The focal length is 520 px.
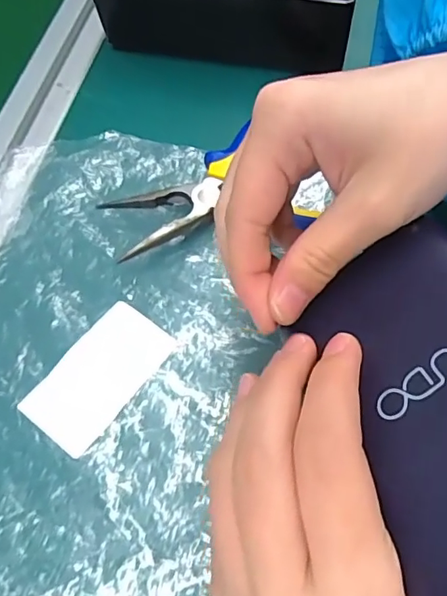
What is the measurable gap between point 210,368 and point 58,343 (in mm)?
77

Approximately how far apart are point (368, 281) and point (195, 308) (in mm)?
120

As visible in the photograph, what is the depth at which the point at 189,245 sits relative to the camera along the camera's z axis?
0.287 meters

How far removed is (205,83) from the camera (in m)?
0.342

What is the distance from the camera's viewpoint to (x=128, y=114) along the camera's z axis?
0.346m

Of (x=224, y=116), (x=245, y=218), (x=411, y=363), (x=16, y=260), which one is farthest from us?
(x=224, y=116)

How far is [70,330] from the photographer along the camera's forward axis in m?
0.273

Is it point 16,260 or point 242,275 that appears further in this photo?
point 16,260

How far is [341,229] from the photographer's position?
16.8 centimetres

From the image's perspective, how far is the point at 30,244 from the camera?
0.293 metres

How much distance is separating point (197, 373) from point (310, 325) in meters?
0.098

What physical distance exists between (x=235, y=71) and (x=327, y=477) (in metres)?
0.287

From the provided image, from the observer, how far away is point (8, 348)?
27.2 centimetres

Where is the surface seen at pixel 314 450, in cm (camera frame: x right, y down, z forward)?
(2.4, 3.9, 13.5)

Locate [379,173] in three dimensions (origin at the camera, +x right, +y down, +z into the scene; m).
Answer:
(0.051, -0.041, 0.160)

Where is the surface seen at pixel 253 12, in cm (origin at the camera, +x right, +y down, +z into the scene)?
(1.8, -17.1, 29.7)

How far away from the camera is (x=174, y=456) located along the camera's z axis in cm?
24.7

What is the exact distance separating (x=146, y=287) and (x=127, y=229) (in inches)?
1.49

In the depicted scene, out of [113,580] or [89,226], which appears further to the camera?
[89,226]

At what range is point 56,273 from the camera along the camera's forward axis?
28.7 centimetres

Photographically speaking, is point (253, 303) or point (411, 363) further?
point (253, 303)

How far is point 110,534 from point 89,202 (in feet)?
0.566

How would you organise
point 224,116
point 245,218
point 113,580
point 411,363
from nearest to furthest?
1. point 411,363
2. point 245,218
3. point 113,580
4. point 224,116
